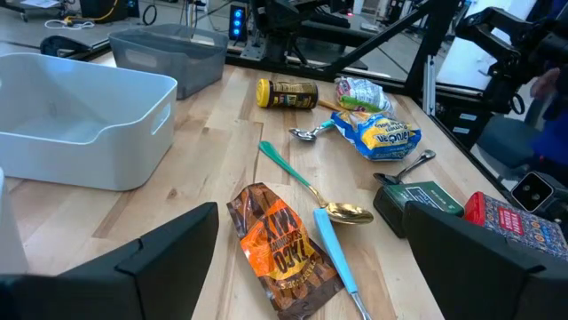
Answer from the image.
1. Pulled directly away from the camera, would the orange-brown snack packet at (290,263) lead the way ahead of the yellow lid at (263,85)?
no
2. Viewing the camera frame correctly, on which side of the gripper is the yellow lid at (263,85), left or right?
left
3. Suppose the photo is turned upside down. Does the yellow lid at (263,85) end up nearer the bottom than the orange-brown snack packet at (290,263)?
yes
